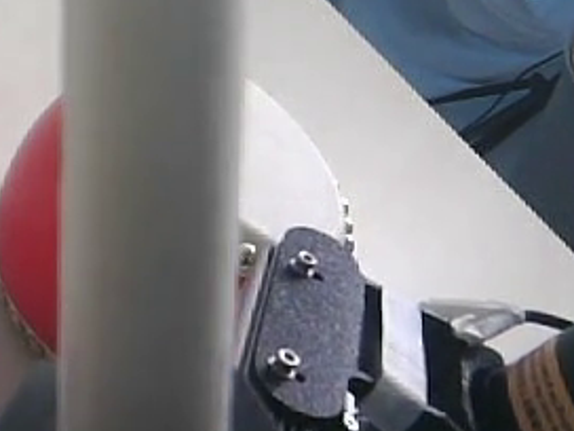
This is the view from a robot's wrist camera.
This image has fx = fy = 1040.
* **the point at [503, 96] distance from lens:** 2.09 m.
* **the point at [376, 263] distance from lens:** 0.66 m.
* **the point at [332, 72] distance from lens:** 0.81 m.
* **the point at [380, 94] distance from lens:** 0.85 m.
* **the point at [292, 205] distance from lens:** 0.40 m.
* **the point at [260, 75] distance from lens:** 0.72 m.
* **the point at [45, 191] to the point at [376, 263] straight line:** 0.31 m.
* **the point at [45, 191] camera range:** 0.38 m.
